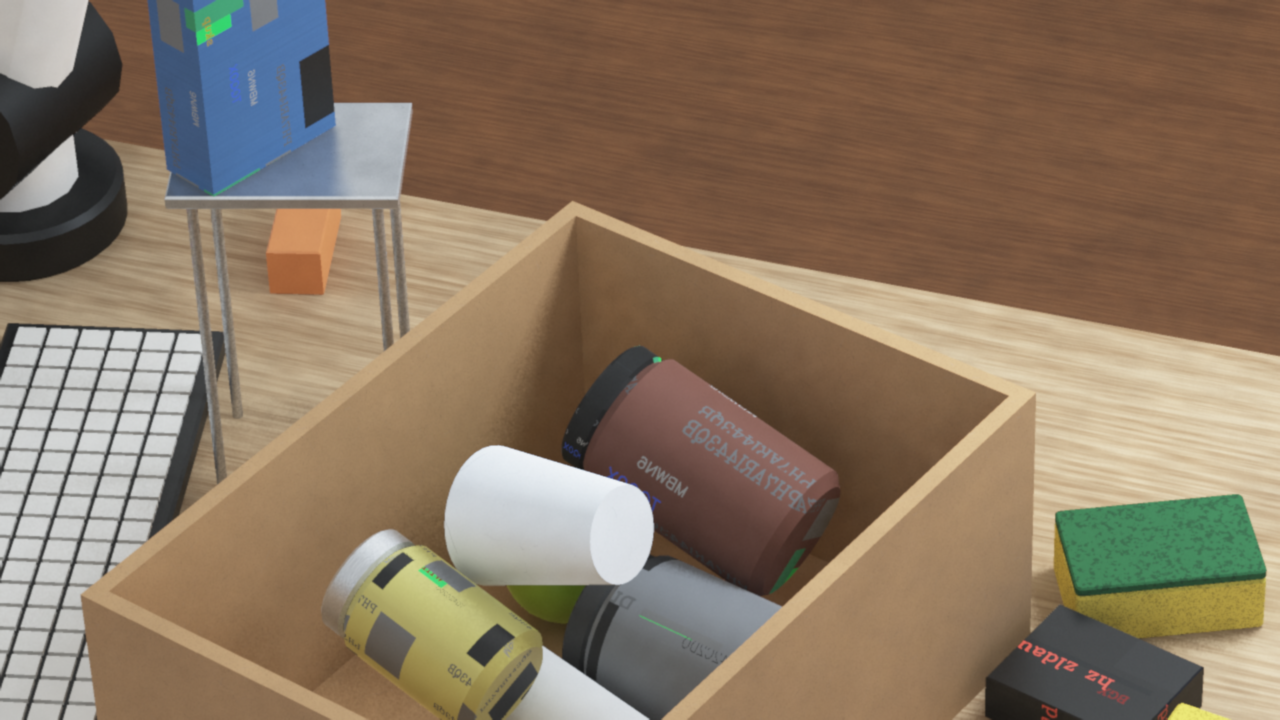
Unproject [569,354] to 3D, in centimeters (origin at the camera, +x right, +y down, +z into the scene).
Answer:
(-3.9, -0.3, 261.9)

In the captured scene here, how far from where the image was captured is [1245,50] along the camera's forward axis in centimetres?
423.4

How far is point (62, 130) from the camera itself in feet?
9.177

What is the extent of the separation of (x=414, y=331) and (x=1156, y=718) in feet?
1.433

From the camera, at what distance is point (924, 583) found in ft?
7.902

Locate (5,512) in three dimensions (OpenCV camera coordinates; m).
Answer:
(-0.352, 0.085, 2.629)

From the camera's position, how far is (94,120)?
4.205 metres

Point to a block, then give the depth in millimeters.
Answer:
(301, 250), 2790 millimeters

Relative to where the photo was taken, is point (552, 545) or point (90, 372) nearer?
point (552, 545)

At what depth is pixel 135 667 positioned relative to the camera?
7.672 feet

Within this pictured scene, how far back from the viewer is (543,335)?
258.9cm

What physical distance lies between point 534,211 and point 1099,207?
0.484 metres

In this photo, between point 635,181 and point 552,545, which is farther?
point 635,181

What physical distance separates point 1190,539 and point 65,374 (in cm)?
66.0

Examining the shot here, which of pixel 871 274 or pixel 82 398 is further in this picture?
pixel 871 274

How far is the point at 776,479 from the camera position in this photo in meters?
2.452

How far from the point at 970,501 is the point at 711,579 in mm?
143

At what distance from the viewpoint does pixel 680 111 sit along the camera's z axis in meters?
4.186

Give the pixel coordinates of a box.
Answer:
(1089, 675)
